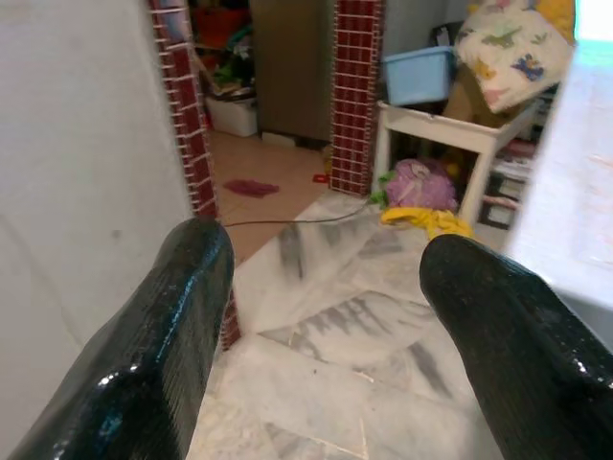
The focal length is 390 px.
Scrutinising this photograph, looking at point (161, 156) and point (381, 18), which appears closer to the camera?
point (161, 156)

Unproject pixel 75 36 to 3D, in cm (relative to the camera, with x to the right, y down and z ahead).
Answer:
(-32.4, -26.6, 53.0)

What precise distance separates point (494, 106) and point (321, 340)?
0.930m

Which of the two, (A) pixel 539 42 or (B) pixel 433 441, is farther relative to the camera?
(A) pixel 539 42

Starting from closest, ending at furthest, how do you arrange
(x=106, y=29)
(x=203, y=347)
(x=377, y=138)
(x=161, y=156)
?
(x=203, y=347), (x=106, y=29), (x=161, y=156), (x=377, y=138)

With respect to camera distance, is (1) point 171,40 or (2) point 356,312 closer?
(1) point 171,40

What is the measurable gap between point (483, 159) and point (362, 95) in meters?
0.494

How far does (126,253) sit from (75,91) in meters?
0.295

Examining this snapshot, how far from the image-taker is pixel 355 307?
1.186 m

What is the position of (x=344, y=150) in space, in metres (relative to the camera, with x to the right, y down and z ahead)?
(0.138, -0.330, 1.618)

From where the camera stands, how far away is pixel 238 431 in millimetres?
884

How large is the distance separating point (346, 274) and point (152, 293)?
1.251 m

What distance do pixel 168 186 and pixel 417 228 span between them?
1.018 metres

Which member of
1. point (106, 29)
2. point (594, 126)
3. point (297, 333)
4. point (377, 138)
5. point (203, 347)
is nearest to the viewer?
point (203, 347)

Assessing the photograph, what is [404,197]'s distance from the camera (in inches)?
60.51

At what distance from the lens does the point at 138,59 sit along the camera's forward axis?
2.022 feet

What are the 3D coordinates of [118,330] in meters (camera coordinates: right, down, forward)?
(-0.030, 0.016, 0.060)

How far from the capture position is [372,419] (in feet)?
2.970

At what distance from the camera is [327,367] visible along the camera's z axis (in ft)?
3.332

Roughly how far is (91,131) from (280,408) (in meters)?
0.717

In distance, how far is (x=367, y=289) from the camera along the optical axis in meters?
1.243

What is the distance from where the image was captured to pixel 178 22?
2.070 ft

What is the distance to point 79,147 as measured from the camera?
1.918ft
